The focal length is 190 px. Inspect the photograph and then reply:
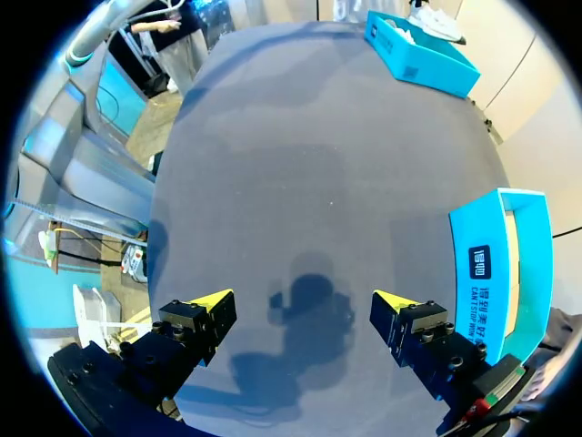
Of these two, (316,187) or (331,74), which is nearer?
(316,187)

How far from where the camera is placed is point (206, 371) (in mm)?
262

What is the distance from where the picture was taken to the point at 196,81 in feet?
1.429

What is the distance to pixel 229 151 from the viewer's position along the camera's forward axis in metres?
0.356

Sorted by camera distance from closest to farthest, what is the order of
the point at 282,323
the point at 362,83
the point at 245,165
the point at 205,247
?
the point at 282,323 < the point at 205,247 < the point at 245,165 < the point at 362,83

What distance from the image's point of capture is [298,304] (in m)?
0.288

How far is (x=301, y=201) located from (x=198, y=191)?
8.26 inches

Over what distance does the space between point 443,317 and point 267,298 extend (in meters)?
0.271

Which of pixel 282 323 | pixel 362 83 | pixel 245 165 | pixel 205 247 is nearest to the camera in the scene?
pixel 282 323

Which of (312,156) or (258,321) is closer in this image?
(258,321)

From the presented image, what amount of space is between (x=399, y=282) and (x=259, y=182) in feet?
0.996

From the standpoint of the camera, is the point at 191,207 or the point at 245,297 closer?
the point at 245,297

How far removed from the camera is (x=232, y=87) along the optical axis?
0.406 meters

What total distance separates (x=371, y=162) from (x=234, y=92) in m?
0.400

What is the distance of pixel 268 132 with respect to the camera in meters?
0.360

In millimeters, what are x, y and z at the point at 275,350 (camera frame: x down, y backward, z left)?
(216, -272, 47)

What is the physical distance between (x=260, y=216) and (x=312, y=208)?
0.293 feet

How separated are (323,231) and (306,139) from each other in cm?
18.4

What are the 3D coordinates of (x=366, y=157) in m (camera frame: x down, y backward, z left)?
(-0.126, -0.336, -0.120)

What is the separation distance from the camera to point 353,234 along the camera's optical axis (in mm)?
308

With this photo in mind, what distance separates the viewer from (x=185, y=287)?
301 mm

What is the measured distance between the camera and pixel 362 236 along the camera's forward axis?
30.6cm

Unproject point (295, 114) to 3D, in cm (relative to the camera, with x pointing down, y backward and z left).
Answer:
(-23.9, -36.8, 1.9)
